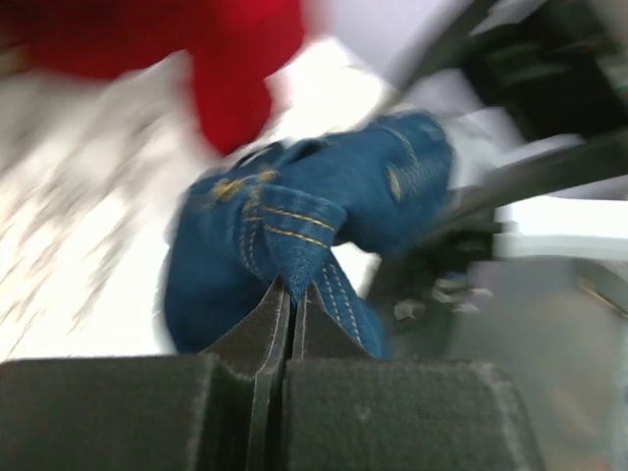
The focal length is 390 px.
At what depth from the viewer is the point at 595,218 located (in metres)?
0.390

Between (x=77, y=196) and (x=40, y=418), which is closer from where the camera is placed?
(x=40, y=418)

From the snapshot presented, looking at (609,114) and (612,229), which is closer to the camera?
(609,114)

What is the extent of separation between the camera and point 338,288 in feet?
0.440

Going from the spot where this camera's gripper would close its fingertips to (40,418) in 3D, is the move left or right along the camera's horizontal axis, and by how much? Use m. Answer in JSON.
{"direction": "left", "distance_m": 0.016}

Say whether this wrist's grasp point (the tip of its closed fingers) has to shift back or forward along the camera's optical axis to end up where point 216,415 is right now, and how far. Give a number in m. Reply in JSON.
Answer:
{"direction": "back", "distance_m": 0.105}

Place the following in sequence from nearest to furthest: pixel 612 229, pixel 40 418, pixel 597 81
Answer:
pixel 40 418 → pixel 597 81 → pixel 612 229

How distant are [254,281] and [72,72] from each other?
363 mm

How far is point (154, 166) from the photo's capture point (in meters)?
0.428

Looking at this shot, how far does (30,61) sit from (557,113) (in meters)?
0.425

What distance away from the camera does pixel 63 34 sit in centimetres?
34.3

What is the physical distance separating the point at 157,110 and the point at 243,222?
38.5cm

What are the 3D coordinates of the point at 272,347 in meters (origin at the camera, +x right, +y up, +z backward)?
(-0.009, -0.023, -0.081)

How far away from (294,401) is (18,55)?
17.65 inches

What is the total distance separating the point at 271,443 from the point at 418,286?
487 mm

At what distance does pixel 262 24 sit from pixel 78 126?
26.8cm

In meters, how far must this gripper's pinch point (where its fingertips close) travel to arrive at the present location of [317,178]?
0.043

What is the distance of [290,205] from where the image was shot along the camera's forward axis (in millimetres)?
129

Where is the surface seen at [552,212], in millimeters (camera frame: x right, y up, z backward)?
(253, 30, -408)

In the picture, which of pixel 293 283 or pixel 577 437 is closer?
pixel 293 283

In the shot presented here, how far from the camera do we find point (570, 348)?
24.82 inches

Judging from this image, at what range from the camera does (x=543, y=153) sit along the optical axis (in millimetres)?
213

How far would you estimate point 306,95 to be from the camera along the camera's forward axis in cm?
56.5

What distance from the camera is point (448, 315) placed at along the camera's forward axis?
54.0 centimetres

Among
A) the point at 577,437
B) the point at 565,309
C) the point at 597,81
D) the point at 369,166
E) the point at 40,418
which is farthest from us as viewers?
the point at 565,309

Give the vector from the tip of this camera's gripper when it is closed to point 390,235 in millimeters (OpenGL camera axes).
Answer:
(36, 21, -6)

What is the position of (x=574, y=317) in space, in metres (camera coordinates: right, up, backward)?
(0.450, -0.135, -0.663)
